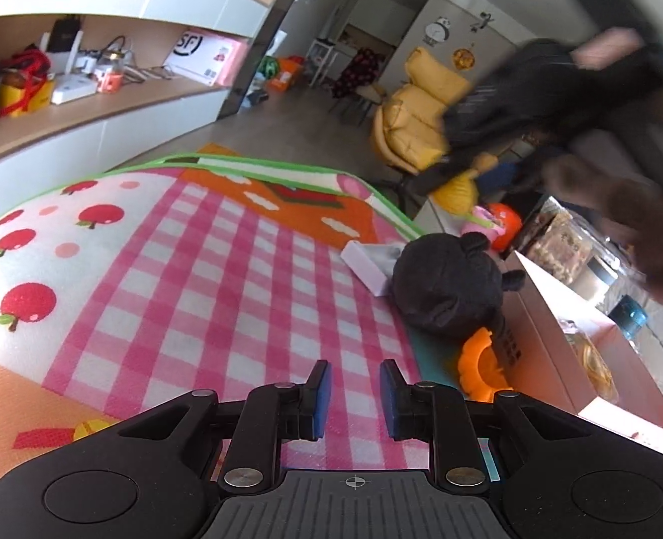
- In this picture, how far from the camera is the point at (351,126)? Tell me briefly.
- I'd say 369.4 centimetres.
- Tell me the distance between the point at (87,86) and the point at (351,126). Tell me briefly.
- 306.9 centimetres or so.
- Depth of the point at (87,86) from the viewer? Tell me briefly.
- That's 92.7 centimetres.
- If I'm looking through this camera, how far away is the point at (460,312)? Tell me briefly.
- The depth is 23.7 centimetres.
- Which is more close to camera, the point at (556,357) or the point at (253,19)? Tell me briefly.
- The point at (556,357), by the look of it.
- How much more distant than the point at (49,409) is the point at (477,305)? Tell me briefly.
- Roughly 13.8 centimetres.
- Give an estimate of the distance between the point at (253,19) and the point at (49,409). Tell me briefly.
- Around 205.5 centimetres.
